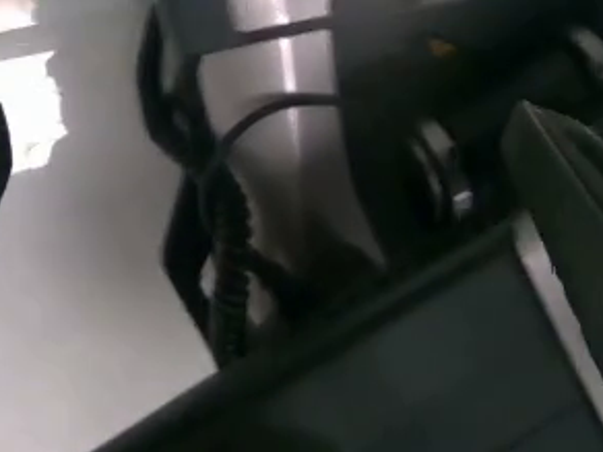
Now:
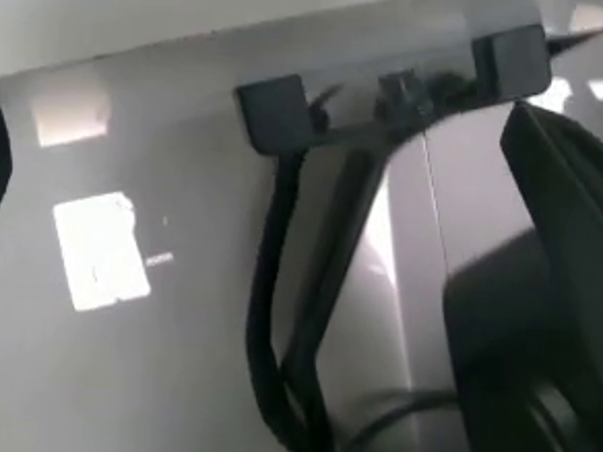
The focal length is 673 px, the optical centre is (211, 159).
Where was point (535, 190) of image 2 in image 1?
on the gripper
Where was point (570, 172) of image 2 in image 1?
on the gripper
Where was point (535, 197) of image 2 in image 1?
on the gripper
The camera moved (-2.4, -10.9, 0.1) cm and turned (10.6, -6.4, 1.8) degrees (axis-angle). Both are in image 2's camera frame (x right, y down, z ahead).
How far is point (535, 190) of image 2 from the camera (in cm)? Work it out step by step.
In image 1: it moves with the camera, so can't triangulate
Estimated depth ≈ 11.7 cm
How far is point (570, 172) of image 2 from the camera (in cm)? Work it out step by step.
In image 1: it moves with the camera, so can't triangulate
Estimated depth ≈ 10.6 cm
